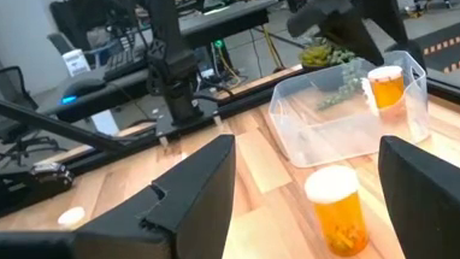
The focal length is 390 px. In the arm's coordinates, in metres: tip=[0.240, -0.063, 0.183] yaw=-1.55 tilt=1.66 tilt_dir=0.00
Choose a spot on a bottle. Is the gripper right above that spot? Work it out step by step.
Bottle: pixel (337, 209)
Going straight down, the gripper lands: below the picture
Offset right in the picture ≈ -0.001 m
Offset up in the picture ≈ 0.182 m
Picture right, in the arm's axes = (cos(yaw), sin(yaw)) = (cos(-1.55), sin(-1.55)) = (0.021, -1.000)
Picture up, in the arm's axes = (-sin(yaw), cos(yaw)) = (1.000, 0.021)
Move = offset right × picture right + offset up × picture up = -0.001 × (0.021, -1.000) + 0.182 × (1.000, 0.021) = (0.182, 0.005) m
New position = tip + move = (0.240, -0.063) + (0.182, 0.005) = (0.422, -0.058) m
Length of the move = √(0.182² + 0.005²) = 0.182 m
Lined up (within 0.02 m)? 0.182 ≥ 0.02, so no
